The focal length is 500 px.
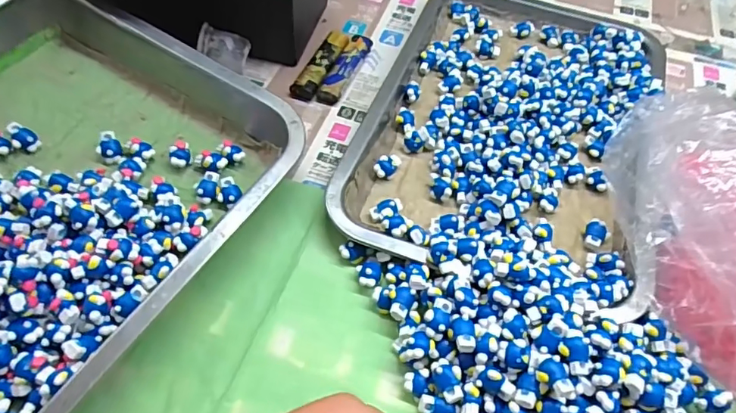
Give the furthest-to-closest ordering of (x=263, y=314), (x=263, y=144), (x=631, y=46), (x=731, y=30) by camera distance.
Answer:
(x=731, y=30)
(x=631, y=46)
(x=263, y=144)
(x=263, y=314)

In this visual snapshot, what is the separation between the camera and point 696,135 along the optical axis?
28.6 cm

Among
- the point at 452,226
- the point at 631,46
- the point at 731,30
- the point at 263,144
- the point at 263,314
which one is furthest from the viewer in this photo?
the point at 731,30

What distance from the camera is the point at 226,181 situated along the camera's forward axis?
1.122ft

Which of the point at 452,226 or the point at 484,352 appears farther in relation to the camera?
the point at 452,226

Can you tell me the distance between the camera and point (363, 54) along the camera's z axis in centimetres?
43.7

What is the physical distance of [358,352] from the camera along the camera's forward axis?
0.953ft

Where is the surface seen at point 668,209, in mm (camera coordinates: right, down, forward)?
(177, 2, 298)

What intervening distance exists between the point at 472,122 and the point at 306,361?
8.66 inches

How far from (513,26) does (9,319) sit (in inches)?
17.66

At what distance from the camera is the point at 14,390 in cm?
25.5

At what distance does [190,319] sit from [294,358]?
68mm

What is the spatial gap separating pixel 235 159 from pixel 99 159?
9.3 centimetres

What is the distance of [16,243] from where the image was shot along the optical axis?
0.289 meters

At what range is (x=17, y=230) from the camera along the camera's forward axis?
29.1 centimetres

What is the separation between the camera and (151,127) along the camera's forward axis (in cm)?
37.4

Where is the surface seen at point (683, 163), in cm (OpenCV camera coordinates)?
(17.9, -2.4, 28.6)

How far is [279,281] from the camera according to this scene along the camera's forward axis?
0.314 metres

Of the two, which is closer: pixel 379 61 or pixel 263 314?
pixel 263 314

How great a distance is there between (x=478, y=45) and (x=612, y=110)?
0.126 m

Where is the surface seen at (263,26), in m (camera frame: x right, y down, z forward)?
(-0.087, -0.150, 0.419)

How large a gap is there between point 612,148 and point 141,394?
14.14 inches

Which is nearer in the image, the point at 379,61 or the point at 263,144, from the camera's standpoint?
the point at 263,144
